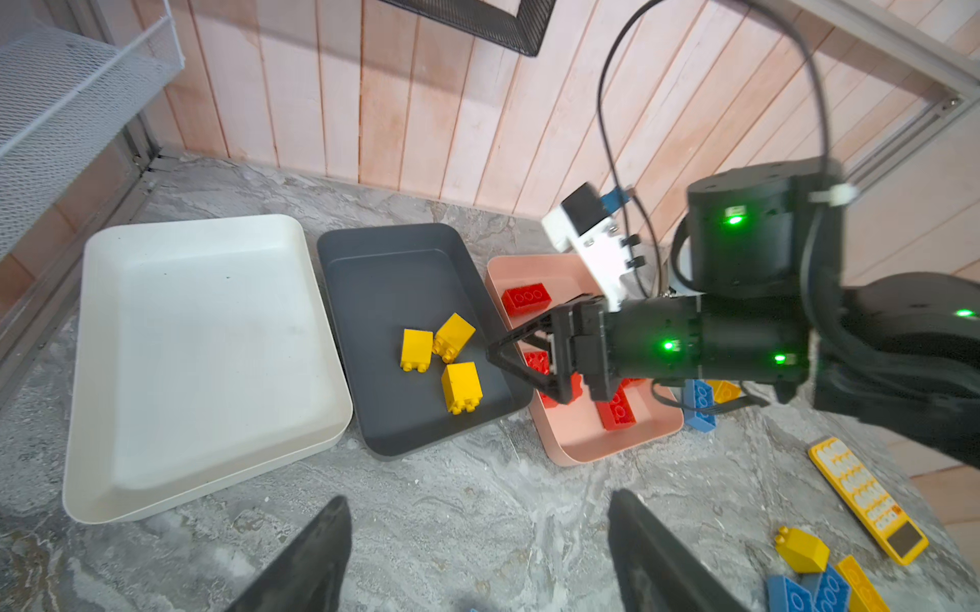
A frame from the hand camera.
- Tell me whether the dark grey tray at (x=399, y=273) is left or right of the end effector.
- The dark grey tray at (x=399, y=273)? left.
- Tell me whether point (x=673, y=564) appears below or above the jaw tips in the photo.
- In the photo, point (x=673, y=564) is below the jaw tips.
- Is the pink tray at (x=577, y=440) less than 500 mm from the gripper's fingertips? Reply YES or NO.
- YES
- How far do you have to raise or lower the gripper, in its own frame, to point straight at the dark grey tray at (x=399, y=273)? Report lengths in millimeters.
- The up/down offset of the dark grey tray at (x=399, y=273) from the tool axis, in the gripper's frame, is 72 mm down.
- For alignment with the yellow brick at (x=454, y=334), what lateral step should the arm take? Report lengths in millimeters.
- Roughly 25 mm left for the yellow brick at (x=454, y=334).
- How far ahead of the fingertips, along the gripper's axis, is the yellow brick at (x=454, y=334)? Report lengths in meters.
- 0.280 m in the pointing direction.
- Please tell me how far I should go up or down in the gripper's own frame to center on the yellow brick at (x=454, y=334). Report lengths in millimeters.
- For the arm to point straight at the yellow brick at (x=454, y=334), its up/down shift in the gripper frame is 106 mm down.
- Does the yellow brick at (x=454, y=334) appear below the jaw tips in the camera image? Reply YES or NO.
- NO.
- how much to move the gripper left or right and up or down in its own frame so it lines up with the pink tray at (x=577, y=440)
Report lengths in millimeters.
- The sideways and vertical offset from the gripper's axis to the pink tray at (x=577, y=440) is 117 mm right and 214 mm down.
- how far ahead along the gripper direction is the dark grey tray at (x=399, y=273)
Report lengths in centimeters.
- 37.9 cm more.
